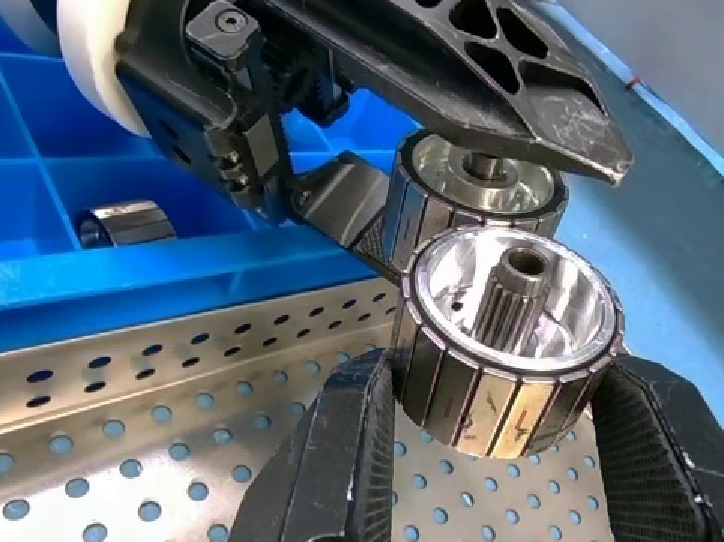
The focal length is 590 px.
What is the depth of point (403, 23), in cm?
9.3
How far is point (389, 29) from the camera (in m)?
0.10
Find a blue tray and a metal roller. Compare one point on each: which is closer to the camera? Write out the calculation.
Blue tray: pixel (38, 158), depth ≈ 18.3 cm
Metal roller: pixel (509, 325), depth ≈ 8.5 cm
Compare the depths: 8.5 < 18.3
Answer: metal roller
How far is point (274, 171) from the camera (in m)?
0.14
